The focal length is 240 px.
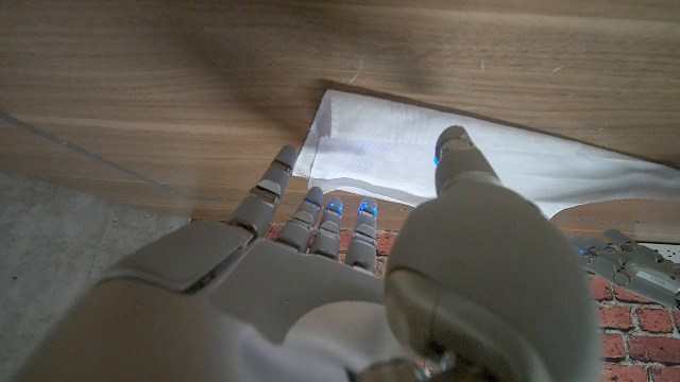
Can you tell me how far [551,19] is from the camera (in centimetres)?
10.4

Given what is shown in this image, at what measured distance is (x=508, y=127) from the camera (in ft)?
0.583

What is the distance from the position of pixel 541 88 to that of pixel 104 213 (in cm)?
76.0

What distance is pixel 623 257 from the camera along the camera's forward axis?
0.273m

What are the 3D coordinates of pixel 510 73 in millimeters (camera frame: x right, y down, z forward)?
(94, -66, 134)

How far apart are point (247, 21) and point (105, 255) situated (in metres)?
0.675

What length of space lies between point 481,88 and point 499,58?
0.070 ft

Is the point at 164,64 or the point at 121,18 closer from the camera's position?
the point at 121,18

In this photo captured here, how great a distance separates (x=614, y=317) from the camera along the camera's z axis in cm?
65.4

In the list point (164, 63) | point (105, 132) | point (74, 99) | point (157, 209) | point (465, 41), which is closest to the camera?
point (465, 41)

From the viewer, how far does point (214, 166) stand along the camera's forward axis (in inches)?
11.55

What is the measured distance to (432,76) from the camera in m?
0.139

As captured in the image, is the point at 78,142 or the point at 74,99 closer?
the point at 74,99

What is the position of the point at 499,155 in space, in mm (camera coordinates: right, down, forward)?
(143, -37, 217)

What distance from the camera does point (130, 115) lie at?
7.77 inches

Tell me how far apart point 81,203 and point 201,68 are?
1.840 feet

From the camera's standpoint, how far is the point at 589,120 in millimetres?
167

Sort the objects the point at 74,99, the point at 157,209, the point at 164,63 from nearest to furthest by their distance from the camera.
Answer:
the point at 164,63
the point at 74,99
the point at 157,209

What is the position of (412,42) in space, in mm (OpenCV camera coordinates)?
(35, -73, 120)

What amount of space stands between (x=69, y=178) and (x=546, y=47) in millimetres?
617

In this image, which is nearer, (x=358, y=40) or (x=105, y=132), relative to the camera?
(x=358, y=40)

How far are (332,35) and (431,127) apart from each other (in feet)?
0.326

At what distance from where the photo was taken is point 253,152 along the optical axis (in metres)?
0.249
